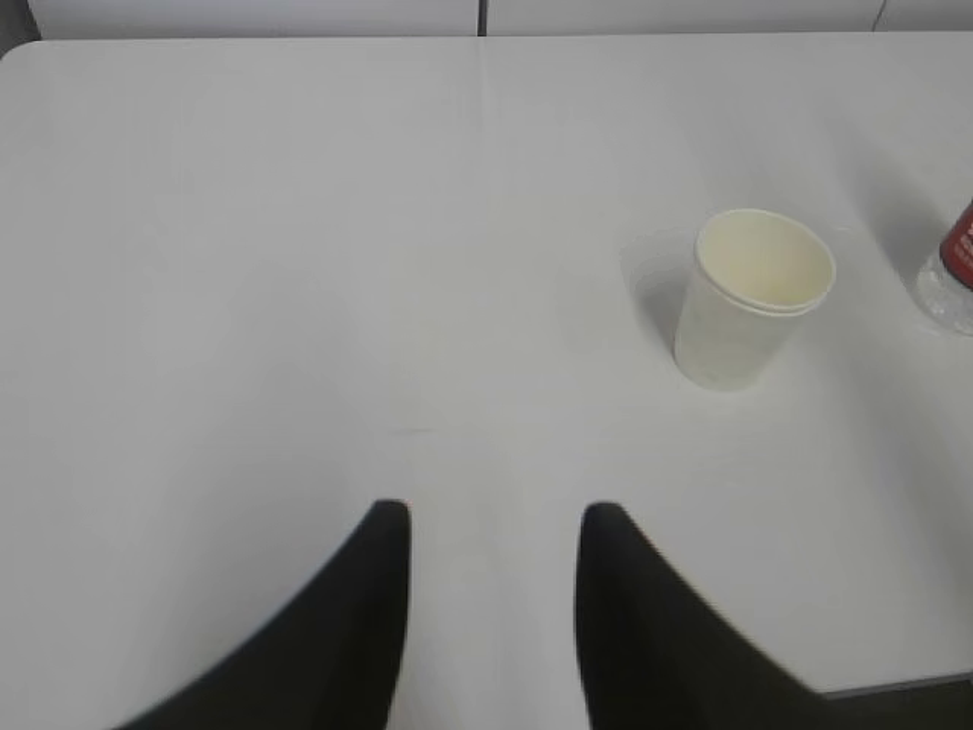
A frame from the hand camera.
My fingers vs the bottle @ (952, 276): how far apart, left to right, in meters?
0.273 m to the right to line up with the bottle @ (952, 276).

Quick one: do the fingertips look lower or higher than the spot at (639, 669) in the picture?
In the picture, the fingertips appear higher than the spot at (639, 669).

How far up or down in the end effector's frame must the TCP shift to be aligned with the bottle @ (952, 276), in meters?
For the arm to point straight at the bottle @ (952, 276), its up/down shift in the end effector's frame is 0.053 m down.

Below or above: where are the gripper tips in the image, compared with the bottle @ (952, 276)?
The gripper tips appear below the bottle @ (952, 276) in the image.

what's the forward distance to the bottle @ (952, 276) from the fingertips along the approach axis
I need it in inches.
13.2 in.

